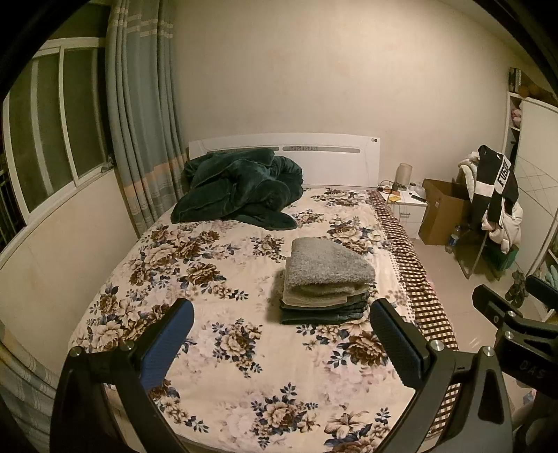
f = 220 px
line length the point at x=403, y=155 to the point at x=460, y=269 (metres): 1.28
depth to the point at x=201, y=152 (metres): 1.93
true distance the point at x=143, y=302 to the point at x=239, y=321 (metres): 0.49
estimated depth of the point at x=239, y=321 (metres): 0.77
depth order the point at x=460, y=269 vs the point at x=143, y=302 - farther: point at x=460, y=269
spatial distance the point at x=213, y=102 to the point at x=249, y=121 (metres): 0.41
